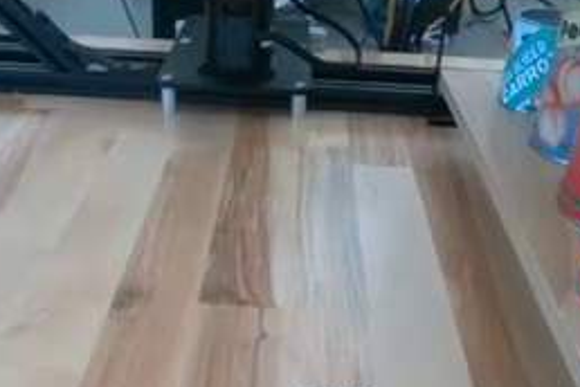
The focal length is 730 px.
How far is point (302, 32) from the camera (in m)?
0.68
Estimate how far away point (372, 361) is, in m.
0.35
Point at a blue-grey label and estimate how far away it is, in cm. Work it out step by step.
Location: (529, 64)
Edge pixels: (517, 108), (538, 25)
Size in the image = sqrt((538 - 517)^2 + (108 - 25)^2) = 86 px
Physical size ≈ 5.5 cm
Depth = focal length * physical size / size in the image = 730 * 5.5 / 86 = 46.7 cm
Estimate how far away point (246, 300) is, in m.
0.39
